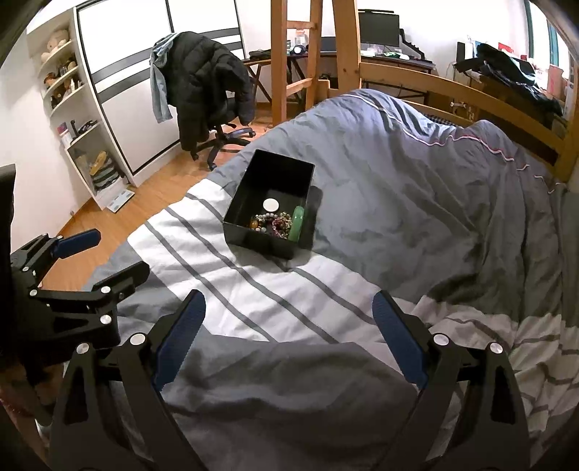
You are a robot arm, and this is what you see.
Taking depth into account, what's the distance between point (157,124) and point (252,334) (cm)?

214.7 cm

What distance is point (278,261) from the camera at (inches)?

14.6 in

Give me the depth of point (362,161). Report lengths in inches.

18.4 in

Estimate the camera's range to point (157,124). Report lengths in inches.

64.9 in

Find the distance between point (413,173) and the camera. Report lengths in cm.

43.5 cm

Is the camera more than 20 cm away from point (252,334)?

yes

